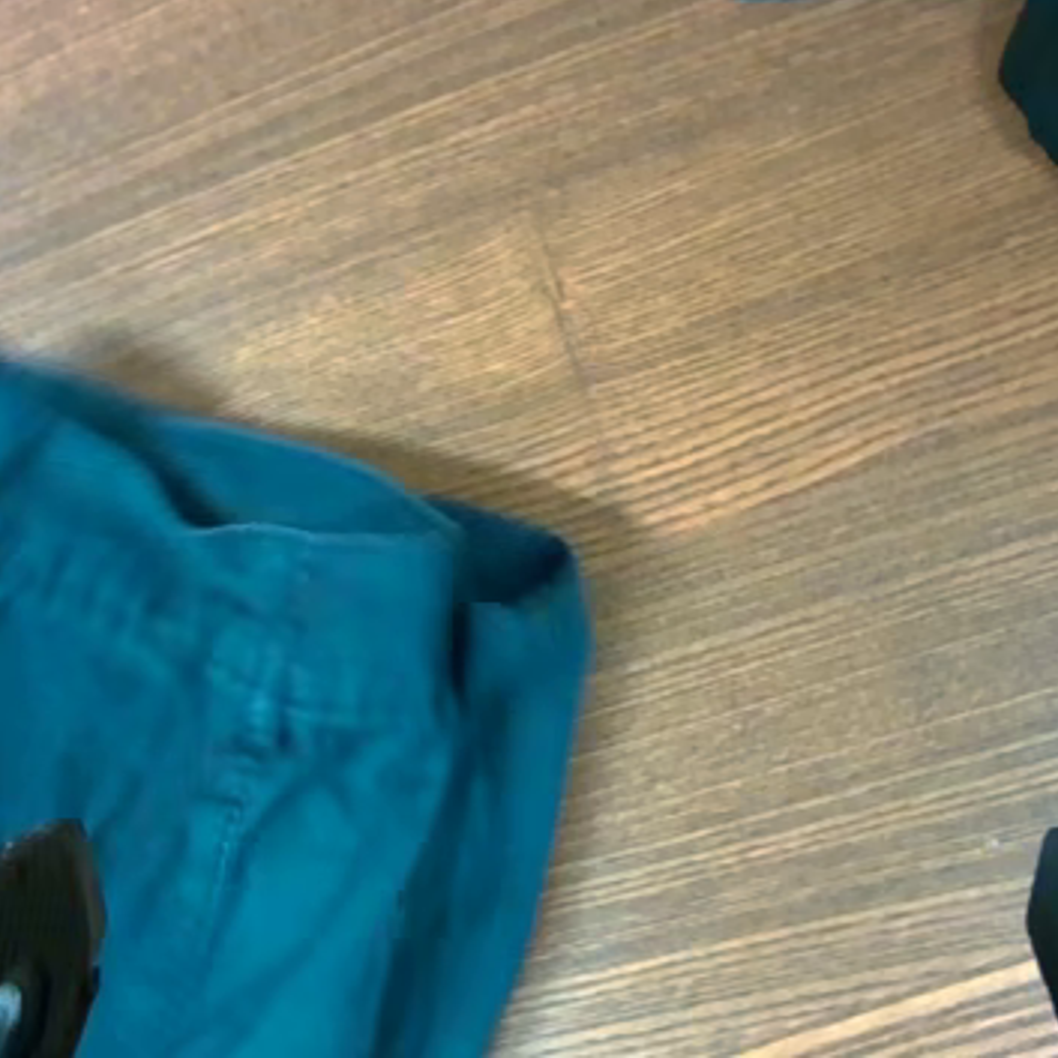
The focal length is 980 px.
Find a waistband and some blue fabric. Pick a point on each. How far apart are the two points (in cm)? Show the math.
Waistband: at (214, 543), depth ≈ 25.7 cm
Blue fabric: at (34, 603), depth ≈ 26.7 cm
Gap in the image plane ≈ 5.7 cm
Depth gap = 26.7 − 25.7 = 1.0 cm
Straight-line distance = √(gap in the image plane² + depth gap²) = √(5.7² + 1.0²) = 5.8 cm
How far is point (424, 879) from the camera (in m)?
0.24
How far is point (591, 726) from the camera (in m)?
0.24
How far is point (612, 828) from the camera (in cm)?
23.6
